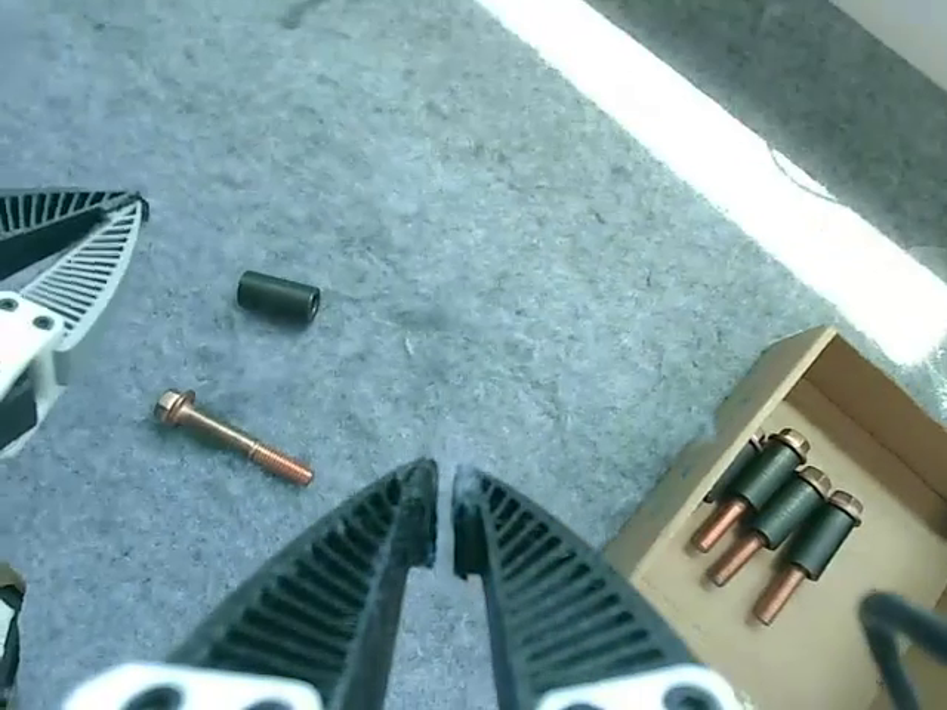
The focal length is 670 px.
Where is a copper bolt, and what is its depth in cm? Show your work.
Position in the image: (175, 410)
Opposite edges: (161, 399), (308, 467)
Size in the image = sqrt((308 - 161)^2 + (467 - 399)^2) = 162 px
Physical size ≈ 7.1 cm
Distance = focal length * physical size / size in the image = 670 * 7.1 / 162 = 29.4 cm
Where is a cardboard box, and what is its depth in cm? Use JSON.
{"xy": [879, 447], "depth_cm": 34.6}
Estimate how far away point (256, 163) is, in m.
0.336
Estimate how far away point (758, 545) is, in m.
0.318
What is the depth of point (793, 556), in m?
0.318
